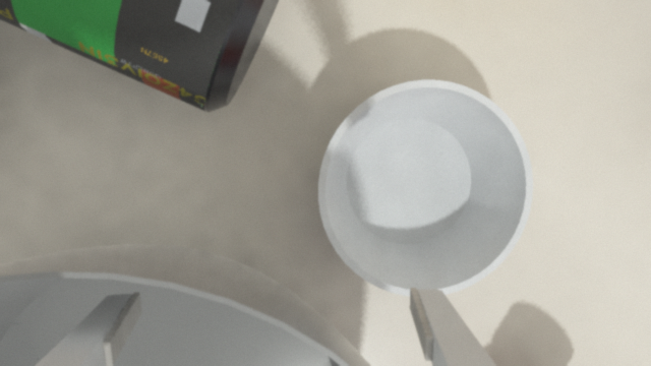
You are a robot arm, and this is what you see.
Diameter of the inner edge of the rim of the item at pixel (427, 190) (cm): 6
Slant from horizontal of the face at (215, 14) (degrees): 19
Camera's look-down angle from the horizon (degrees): 82
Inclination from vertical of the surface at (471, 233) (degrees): 25
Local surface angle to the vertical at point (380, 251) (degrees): 25
